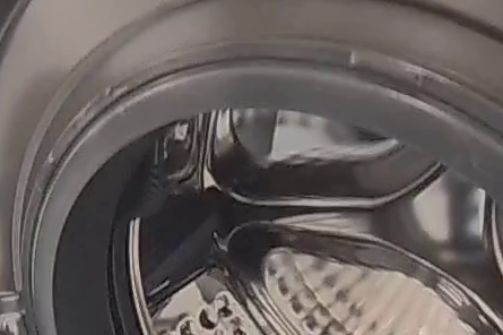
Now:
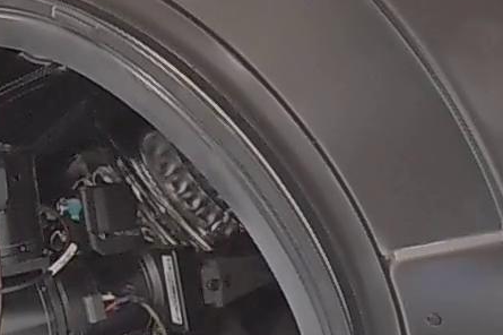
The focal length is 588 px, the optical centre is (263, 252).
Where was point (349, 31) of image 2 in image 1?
out of view
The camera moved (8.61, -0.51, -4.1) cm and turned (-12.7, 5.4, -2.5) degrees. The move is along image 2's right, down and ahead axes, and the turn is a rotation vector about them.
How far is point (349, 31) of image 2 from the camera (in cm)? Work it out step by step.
Match in image 1: out of view, so can't triangulate
Estimated depth ~ 14.8 cm
